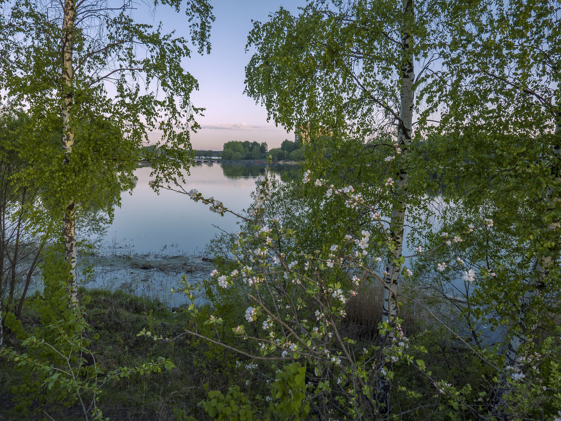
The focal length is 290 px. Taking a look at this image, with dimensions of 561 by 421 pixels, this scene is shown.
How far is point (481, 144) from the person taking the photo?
3.95 m

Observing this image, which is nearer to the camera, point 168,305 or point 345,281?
point 345,281

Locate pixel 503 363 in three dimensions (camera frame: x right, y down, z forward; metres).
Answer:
(3.15, 2.17, 4.25)

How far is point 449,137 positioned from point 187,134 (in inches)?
221

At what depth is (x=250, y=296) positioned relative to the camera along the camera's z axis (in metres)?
2.58

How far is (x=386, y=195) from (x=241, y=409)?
3613mm

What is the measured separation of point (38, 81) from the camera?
5.42m

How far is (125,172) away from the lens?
21.5ft

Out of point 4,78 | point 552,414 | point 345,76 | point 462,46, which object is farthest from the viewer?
point 4,78

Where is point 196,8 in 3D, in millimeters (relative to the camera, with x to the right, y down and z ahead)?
(-2099, -5032, 7154)

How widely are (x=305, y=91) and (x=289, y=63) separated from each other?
21.7 inches

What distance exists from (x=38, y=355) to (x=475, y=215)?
335 inches

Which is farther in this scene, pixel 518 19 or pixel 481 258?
pixel 481 258

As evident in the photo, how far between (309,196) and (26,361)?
4.90 m

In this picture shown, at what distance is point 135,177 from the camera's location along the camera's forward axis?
21.6ft

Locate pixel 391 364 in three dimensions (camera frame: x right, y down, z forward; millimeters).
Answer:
(1970, 2756, 5283)

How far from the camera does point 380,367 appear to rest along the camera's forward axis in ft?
13.3

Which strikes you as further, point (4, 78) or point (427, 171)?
point (4, 78)

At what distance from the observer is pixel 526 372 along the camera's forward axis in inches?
172

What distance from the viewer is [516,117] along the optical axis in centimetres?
390

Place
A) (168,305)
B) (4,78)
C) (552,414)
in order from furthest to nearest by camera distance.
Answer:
(168,305), (4,78), (552,414)

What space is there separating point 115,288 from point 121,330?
4777 mm

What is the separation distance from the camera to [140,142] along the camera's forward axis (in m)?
6.57
